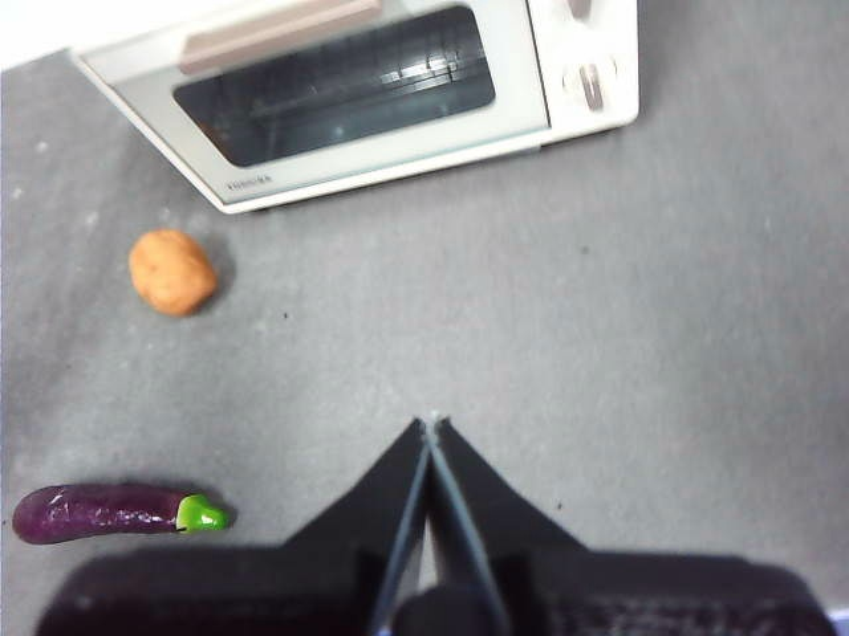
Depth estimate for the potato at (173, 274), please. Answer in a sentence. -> The potato at (173, 274) lies at roughly 19.1 in from the camera.
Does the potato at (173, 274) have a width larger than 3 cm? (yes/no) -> Yes.
